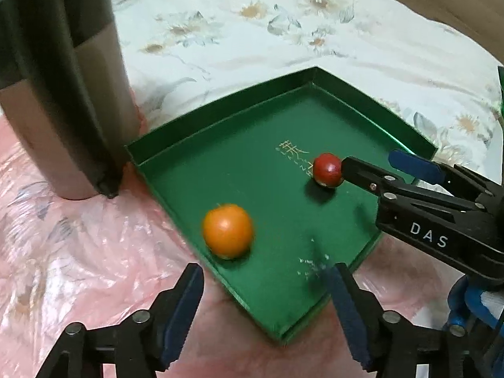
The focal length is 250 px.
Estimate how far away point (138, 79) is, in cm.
30.4
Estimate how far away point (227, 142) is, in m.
0.259
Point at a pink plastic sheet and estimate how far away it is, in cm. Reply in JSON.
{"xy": [63, 294], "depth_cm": 14.9}
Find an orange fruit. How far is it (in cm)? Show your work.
Pixel: (228, 230)
Endpoints: (216, 207), (241, 256)
Apparent size = √((241 − 216)² + (256 − 207)²) = 55 px
Real size ≈ 3.9 cm
Distance = focal length × real size / apparent size = 250 × 3.9 / 55 = 17.7 cm
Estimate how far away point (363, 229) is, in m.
0.219
